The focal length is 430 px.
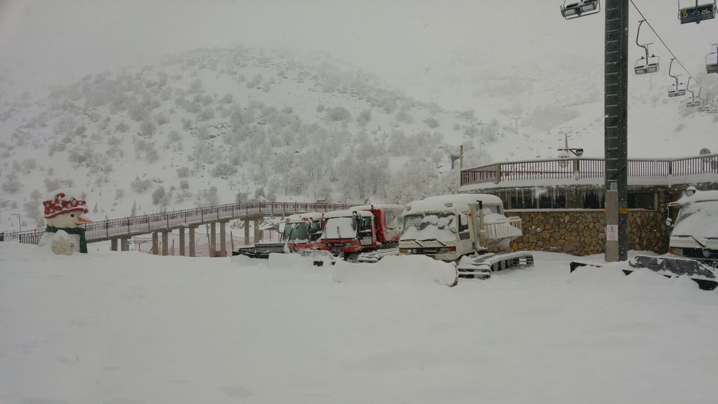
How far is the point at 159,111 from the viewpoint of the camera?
63062 millimetres

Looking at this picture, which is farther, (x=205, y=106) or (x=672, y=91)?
(x=205, y=106)

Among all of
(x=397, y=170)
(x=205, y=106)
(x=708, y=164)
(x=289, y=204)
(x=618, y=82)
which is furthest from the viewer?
(x=205, y=106)

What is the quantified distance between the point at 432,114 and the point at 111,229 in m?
64.1

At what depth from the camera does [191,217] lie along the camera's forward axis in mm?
31219

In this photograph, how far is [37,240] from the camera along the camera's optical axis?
20359 millimetres

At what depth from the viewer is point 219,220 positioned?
3256 cm

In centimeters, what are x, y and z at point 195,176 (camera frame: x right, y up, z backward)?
(-1764, 277, -4600)

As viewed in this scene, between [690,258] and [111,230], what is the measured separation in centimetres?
2722

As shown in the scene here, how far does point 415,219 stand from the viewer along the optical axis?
41.1 ft

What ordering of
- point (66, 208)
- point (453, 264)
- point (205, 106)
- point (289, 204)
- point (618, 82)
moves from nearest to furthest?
1. point (453, 264)
2. point (618, 82)
3. point (66, 208)
4. point (289, 204)
5. point (205, 106)

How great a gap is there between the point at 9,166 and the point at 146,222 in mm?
13806

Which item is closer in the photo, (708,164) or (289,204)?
(708,164)

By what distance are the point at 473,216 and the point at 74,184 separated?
16.5 meters

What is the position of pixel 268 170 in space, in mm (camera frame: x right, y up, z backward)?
(-10978, 3768, -51688)

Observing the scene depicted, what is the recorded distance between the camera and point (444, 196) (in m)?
12.7

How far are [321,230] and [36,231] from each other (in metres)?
14.2

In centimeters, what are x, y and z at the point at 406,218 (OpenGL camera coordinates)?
(141, -50, -1269)

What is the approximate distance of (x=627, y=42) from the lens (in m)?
11.4

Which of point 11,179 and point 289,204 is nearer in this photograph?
point 11,179

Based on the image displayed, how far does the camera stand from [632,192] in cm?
1773

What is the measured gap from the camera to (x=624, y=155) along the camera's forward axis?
37.4ft

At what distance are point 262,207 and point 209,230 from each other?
9.09m
